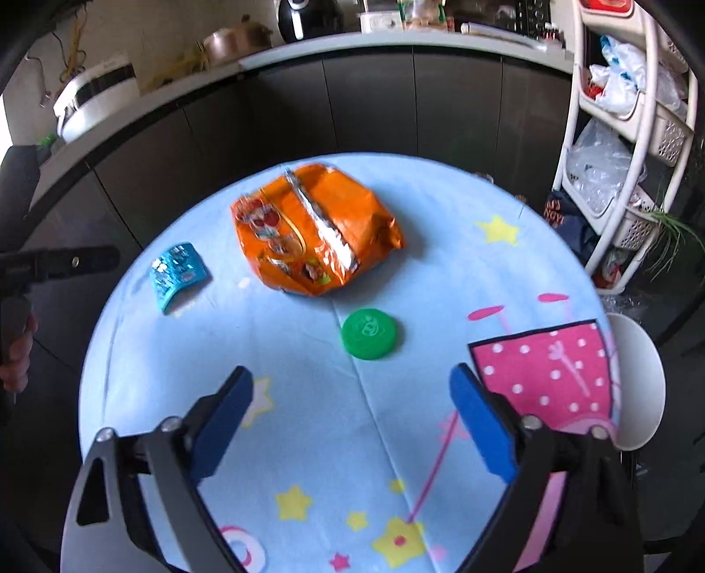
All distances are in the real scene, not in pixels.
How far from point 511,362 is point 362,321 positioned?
109 mm

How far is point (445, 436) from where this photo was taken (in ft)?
0.449

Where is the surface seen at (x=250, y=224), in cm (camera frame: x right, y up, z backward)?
(-9.0, 6.2, -22.3)

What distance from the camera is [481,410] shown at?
80 millimetres

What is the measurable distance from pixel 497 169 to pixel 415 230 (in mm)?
908

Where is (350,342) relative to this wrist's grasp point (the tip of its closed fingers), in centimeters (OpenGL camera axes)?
(-0.3, 0.4, -4.9)

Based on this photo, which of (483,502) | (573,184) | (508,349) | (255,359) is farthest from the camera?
(573,184)

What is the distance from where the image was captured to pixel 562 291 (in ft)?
0.598

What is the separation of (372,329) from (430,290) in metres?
0.059

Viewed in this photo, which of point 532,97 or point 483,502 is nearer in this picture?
point 483,502

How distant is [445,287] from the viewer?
0.205 m

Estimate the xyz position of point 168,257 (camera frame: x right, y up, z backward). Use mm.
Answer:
(-216, 42, -262)

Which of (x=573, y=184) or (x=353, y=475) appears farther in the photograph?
(x=573, y=184)

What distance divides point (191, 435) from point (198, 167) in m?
0.834

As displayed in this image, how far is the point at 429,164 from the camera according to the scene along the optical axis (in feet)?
1.097

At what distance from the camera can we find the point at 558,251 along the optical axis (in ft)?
0.687

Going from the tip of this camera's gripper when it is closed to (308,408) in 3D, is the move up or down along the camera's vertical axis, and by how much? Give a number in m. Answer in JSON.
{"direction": "down", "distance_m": 0.037}

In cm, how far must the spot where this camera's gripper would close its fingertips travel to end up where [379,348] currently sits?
4.7

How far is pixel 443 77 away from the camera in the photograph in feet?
2.121

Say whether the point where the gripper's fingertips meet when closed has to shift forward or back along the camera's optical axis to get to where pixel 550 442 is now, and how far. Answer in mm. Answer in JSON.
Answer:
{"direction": "back", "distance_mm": 73}

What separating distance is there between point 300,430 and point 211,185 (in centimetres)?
83.3

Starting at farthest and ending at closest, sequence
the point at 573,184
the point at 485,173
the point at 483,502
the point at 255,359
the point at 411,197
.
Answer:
the point at 485,173 > the point at 573,184 > the point at 411,197 > the point at 255,359 > the point at 483,502

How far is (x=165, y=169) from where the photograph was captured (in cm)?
53.2

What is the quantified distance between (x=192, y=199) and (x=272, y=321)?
0.676m

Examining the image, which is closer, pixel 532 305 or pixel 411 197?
pixel 532 305

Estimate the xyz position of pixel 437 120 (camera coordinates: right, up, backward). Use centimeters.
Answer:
(30.0, 61.0, -78.2)

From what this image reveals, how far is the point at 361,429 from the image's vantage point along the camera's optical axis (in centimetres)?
14.7
